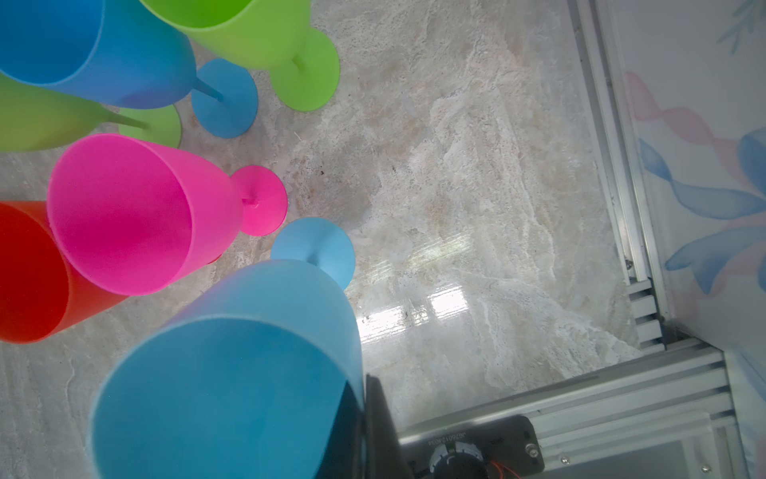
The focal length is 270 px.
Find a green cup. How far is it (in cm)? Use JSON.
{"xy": [46, 118], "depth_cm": 18.3}
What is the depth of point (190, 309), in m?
0.08
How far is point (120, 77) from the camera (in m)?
0.15
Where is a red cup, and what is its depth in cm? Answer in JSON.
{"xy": [49, 298], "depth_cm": 18.9}
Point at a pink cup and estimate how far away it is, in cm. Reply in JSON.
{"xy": [145, 206], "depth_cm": 19.4}
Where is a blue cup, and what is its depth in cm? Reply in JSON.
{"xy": [97, 50], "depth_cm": 13.2}
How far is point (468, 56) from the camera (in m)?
0.27
